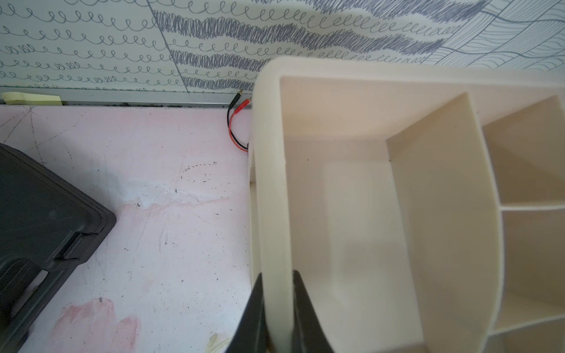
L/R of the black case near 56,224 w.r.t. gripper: left
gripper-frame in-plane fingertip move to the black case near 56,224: left: 26.2 cm; down: 6.9 cm
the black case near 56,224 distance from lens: 23.3 cm
